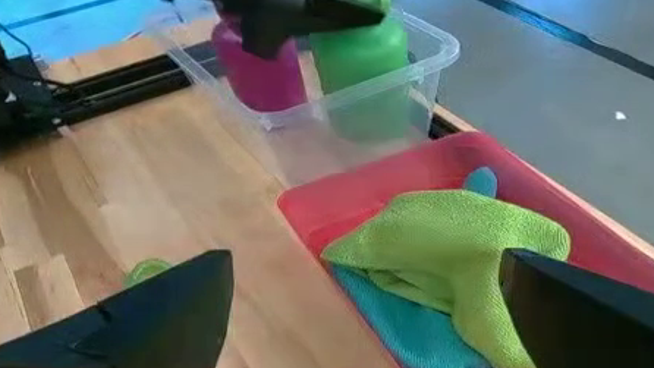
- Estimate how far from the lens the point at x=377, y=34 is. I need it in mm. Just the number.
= 392
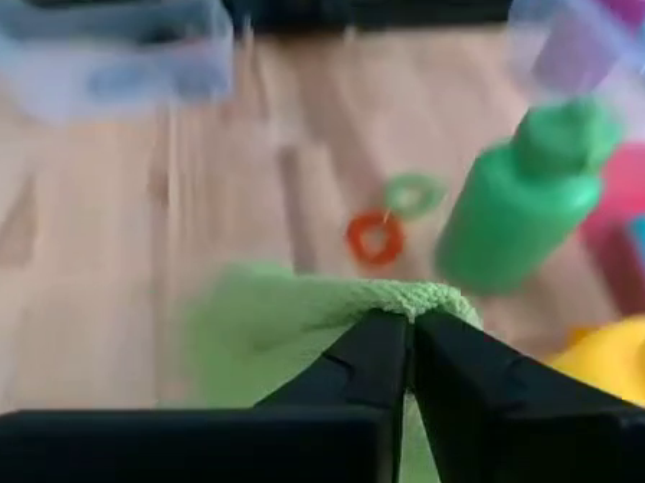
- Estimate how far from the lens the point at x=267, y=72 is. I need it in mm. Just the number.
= 501
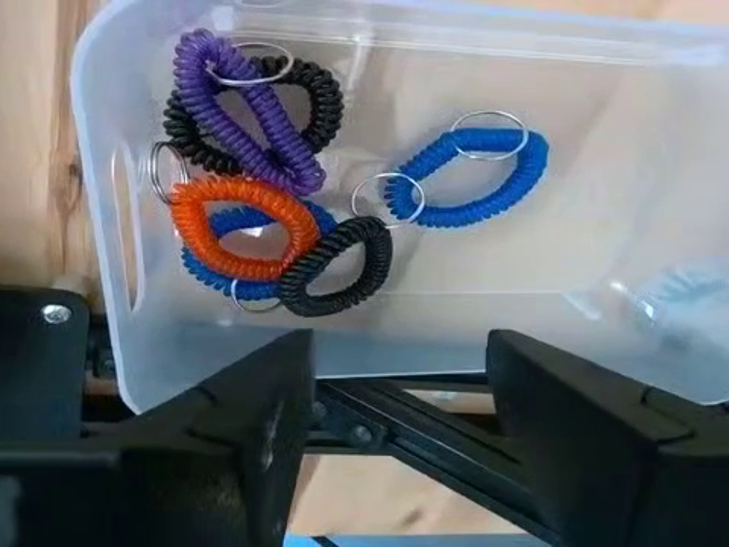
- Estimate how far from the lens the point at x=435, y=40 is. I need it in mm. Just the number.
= 199
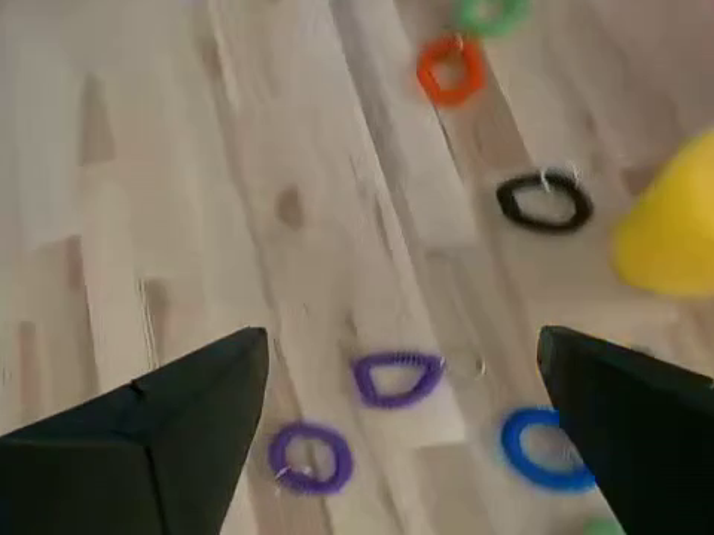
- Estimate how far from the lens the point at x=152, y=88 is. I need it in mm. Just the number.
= 390
